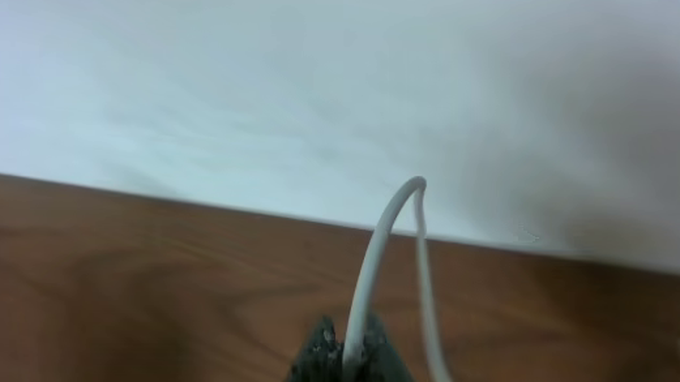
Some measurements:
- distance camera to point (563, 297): 13.3 inches
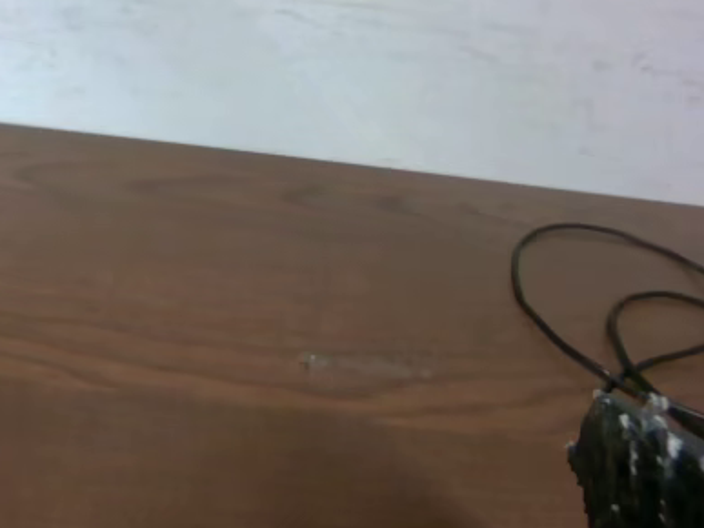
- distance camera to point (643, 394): 15.4 inches
